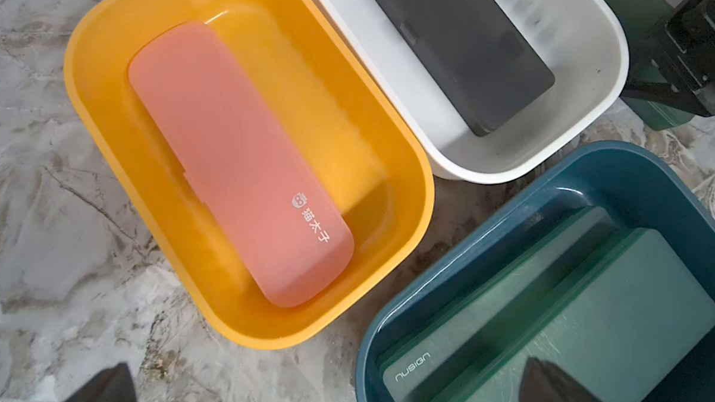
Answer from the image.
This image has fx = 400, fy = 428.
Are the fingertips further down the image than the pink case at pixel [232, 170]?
Yes
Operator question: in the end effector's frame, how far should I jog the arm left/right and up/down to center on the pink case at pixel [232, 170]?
Left by 69 mm, down by 50 mm
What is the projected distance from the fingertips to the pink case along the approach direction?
192 mm
